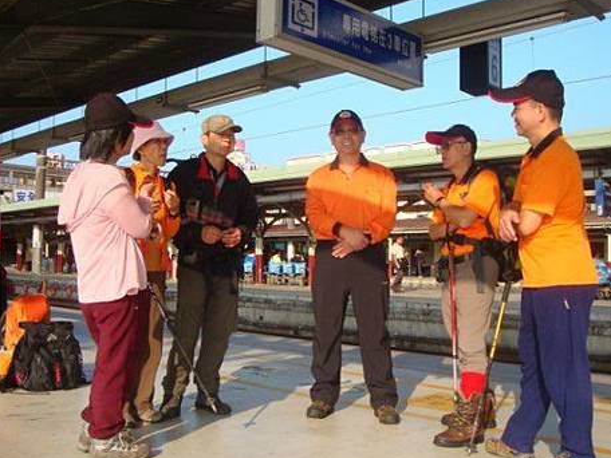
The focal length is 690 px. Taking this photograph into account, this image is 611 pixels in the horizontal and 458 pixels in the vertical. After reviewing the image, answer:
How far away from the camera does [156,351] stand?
13.9ft

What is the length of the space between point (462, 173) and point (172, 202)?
1.72 metres

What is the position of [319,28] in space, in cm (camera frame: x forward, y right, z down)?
(651, 13, -188)

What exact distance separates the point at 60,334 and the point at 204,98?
21.7 ft

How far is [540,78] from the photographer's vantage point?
3.31 m

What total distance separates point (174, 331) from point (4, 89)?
10.8 meters

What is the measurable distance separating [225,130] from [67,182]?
4.27 feet

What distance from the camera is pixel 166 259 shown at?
4432mm

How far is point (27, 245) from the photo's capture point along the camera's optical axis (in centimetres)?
5771

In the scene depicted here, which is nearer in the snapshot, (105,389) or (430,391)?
(105,389)

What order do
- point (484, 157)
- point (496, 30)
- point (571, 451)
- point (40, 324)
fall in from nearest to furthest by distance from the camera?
point (571, 451) → point (40, 324) → point (496, 30) → point (484, 157)

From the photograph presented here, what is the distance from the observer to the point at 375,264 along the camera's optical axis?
438 cm

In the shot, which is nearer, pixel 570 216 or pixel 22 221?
pixel 570 216

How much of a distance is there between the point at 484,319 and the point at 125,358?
6.57ft

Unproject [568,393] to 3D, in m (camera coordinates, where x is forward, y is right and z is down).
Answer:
(3.07, 1.18, 0.74)

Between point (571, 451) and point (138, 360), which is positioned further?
point (138, 360)

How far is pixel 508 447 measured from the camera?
135 inches

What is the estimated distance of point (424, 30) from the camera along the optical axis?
7.81 m

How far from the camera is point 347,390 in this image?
535 centimetres

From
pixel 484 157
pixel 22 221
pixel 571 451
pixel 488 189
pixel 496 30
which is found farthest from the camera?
pixel 22 221

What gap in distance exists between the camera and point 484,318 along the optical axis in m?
3.96

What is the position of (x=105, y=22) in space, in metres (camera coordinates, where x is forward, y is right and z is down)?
(8.70, -2.50, -2.58)

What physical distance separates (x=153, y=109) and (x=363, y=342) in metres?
8.80
